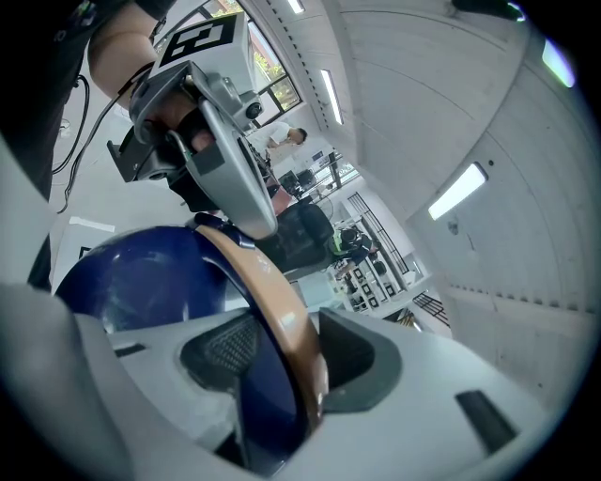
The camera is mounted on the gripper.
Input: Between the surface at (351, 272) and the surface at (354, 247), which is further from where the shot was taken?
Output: surface at (351, 272)
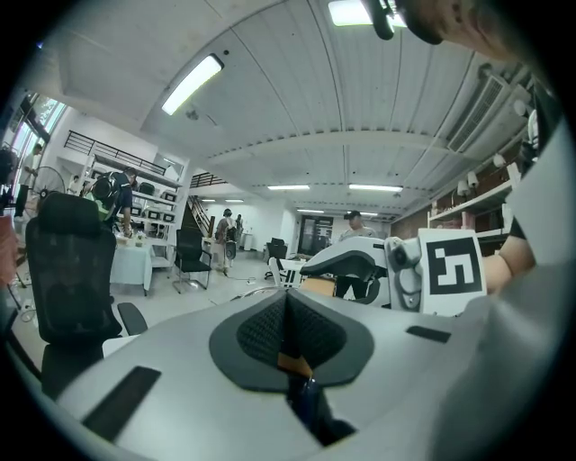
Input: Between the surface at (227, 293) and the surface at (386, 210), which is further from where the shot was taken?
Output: surface at (386, 210)
